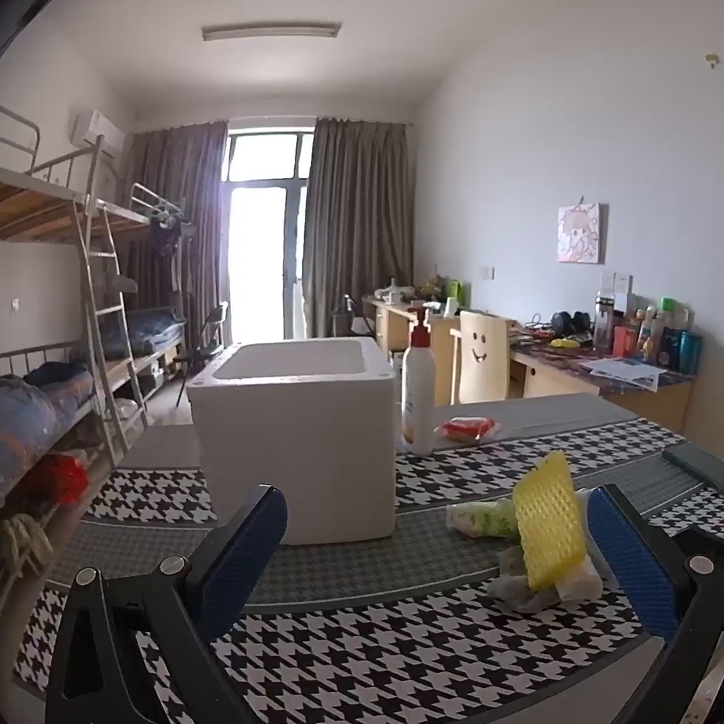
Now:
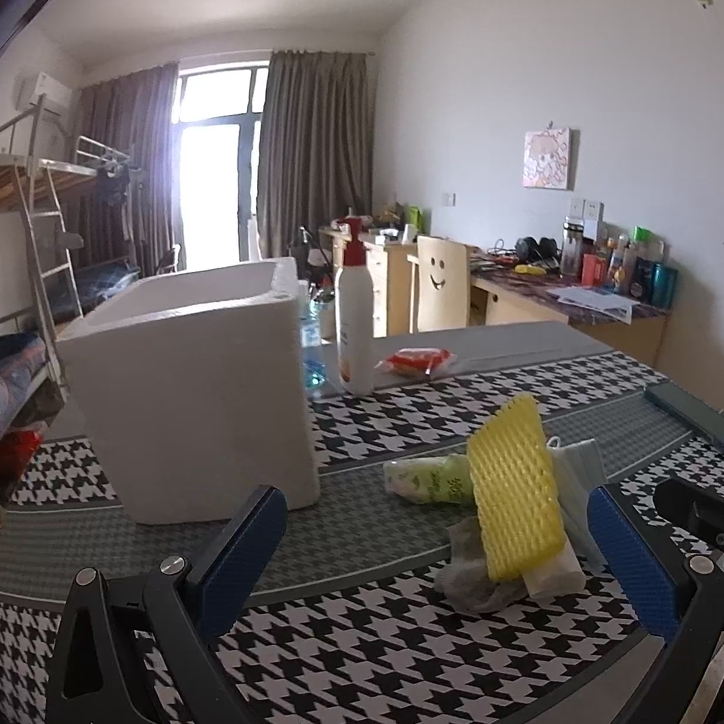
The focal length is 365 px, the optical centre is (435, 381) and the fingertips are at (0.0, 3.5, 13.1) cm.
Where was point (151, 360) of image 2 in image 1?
[271, 414]
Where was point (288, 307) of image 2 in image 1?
[389, 383]
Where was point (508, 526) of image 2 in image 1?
[545, 545]
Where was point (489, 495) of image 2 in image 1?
[530, 525]
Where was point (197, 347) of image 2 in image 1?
[311, 409]
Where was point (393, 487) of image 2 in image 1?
[454, 524]
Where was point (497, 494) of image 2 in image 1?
[536, 524]
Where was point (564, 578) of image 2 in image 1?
[586, 583]
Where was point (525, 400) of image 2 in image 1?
[558, 455]
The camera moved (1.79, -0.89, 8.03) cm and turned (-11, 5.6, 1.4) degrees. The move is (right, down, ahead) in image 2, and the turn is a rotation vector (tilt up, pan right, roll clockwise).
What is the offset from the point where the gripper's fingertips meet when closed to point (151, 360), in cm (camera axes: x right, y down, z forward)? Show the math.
In image 1: (271, 414)
Lens distortion: too large to triangulate
Depth by eye ≈ 15.5 cm
Right of the camera ≈ -15.6 cm
Down from the camera ≈ -1.2 cm
Offset = (right, down, depth) - fingertips = (-15.6, -1.2, 15.5) - (0.0, 3.5, 13.1) = (-15.6, -4.7, 2.4) cm
Between the fingers? no
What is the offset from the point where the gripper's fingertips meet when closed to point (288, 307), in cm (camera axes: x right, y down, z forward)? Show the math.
In image 1: (389, 383)
Lens distortion: too large to triangulate
Depth by eye ≈ 17.9 cm
Right of the camera ≈ -7.8 cm
Down from the camera ≈ -3.9 cm
Offset = (right, down, depth) - fingertips = (-7.8, -3.9, 17.9) - (0.0, 3.5, 13.1) = (-7.8, -7.4, 4.8) cm
Between the fingers? no
